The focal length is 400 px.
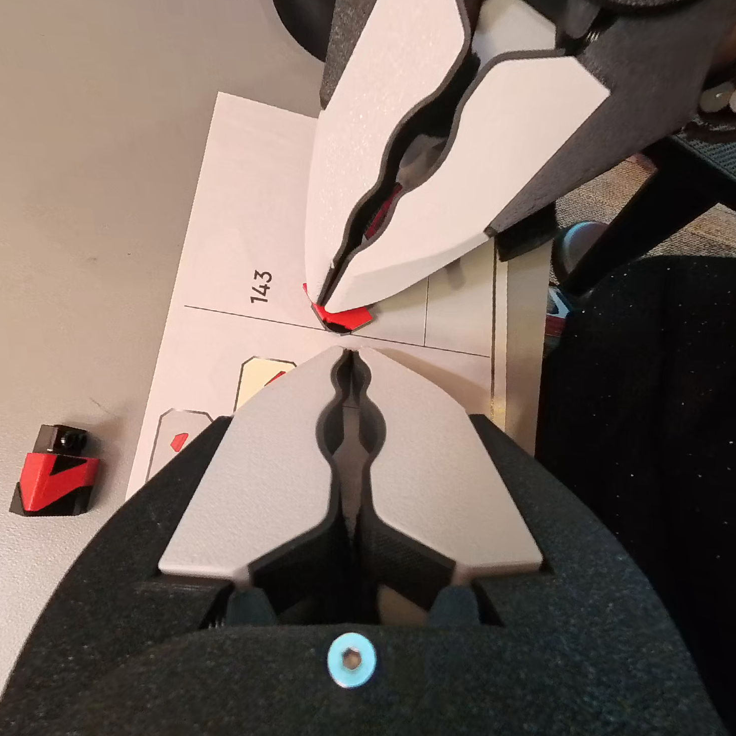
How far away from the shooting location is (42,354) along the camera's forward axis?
12.5cm

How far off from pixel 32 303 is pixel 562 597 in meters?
0.162

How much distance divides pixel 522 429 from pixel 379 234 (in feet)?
0.302

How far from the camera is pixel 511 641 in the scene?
5.1 centimetres

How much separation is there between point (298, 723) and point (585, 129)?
0.426ft

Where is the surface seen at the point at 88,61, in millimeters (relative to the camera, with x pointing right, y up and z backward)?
(-107, 116, -153)

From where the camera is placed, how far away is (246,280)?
5.77 inches

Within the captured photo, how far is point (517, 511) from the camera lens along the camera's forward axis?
0.239ft

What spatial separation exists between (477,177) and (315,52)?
0.119 metres

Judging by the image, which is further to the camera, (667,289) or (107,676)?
(667,289)

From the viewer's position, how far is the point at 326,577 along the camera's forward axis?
0.076 m

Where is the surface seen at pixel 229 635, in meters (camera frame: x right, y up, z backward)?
(-0.018, -0.035, -0.051)

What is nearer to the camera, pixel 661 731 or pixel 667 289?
pixel 661 731

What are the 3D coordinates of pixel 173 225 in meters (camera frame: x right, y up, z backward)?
(-0.070, 0.051, -0.145)

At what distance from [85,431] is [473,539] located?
117 mm

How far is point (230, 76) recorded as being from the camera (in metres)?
0.167

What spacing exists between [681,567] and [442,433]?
14.9cm

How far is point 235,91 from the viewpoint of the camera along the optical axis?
0.165 m

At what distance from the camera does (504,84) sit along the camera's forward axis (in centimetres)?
10.5

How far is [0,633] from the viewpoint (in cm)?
10.4
